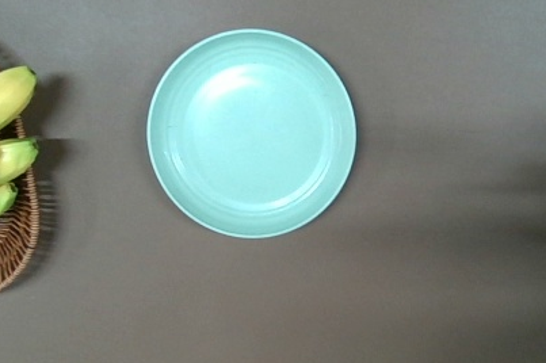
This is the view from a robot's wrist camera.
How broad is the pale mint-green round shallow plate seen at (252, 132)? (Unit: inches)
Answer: 7.8
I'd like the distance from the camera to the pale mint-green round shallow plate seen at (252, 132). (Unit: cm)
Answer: 52.0
